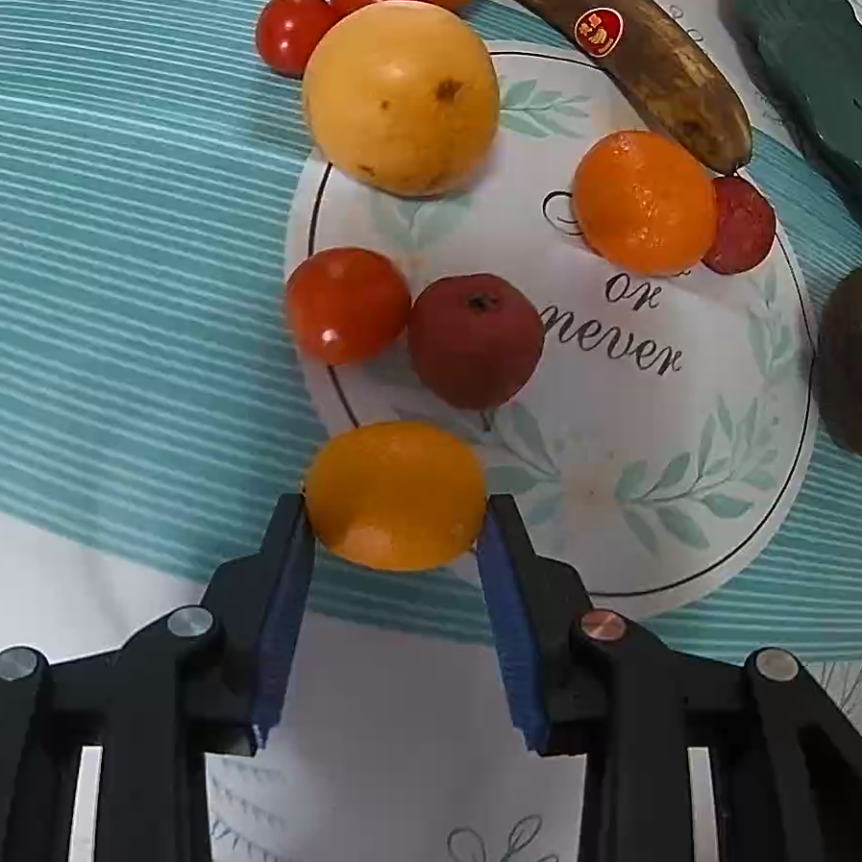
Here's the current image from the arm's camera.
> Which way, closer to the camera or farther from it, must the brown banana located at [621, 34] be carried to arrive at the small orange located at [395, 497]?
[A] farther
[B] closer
B
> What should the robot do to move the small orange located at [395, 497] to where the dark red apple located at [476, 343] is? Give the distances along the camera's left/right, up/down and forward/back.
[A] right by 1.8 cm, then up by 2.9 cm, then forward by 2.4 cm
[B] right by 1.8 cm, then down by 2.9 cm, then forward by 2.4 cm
A
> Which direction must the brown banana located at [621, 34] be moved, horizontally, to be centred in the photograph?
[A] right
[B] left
B
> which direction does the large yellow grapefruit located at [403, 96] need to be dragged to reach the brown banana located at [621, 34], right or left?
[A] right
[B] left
A
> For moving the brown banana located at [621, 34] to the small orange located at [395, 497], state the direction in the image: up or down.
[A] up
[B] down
B
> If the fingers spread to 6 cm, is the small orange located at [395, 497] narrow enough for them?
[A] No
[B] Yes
B
